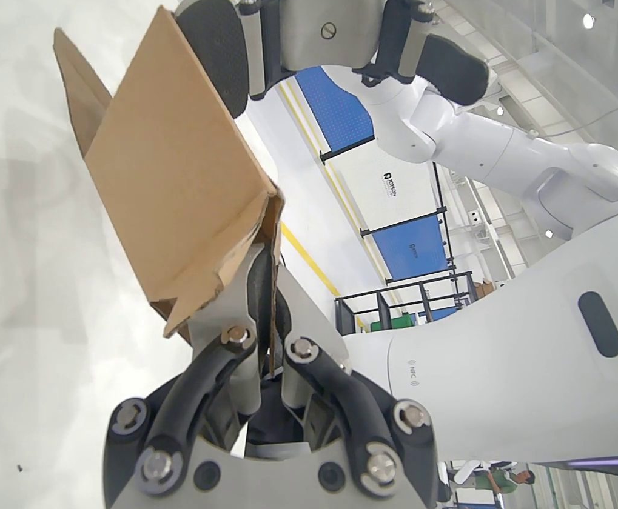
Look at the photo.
<question>What margin of depth does the spot at (119, 371) have over the spot at (3, 459) in centimeters?</question>
<answer>8.9 cm</answer>
<question>What's the depth to the spot at (464, 406) in centimeters?</question>
<answer>39.1 cm</answer>
<question>Distance of the spot at (59, 501) from the lens in centimeters?</question>
<answer>15.3 cm</answer>
<question>what depth is the spot at (467, 419) at
[centimeters]</question>
<answer>38.8 cm</answer>
<question>Estimate the distance from the camera to the spot at (408, 59). [centimeters]</question>
<answer>16.5 cm</answer>
<question>How far does the spot at (517, 442) lie from the point of view of this shot in centimeters?</question>
<answer>34.6 cm</answer>
